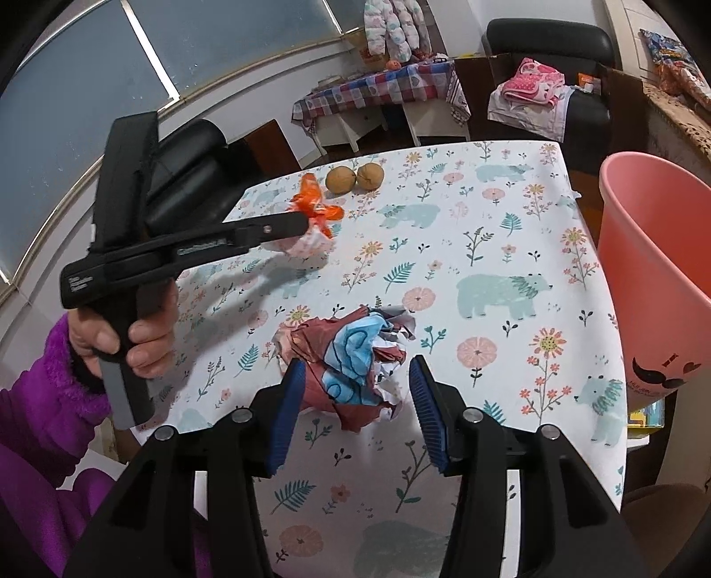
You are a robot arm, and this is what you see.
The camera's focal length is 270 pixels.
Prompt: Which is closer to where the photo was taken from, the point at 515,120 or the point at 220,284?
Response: The point at 220,284, it seems.

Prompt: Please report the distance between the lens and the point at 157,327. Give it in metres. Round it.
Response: Estimated at 0.14 m.

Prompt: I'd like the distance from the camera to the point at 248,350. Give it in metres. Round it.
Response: 0.21 m or so.

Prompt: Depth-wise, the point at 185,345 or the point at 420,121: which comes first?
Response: Closer: the point at 185,345

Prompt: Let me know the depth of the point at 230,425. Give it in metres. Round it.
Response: I'd say 0.07 m.

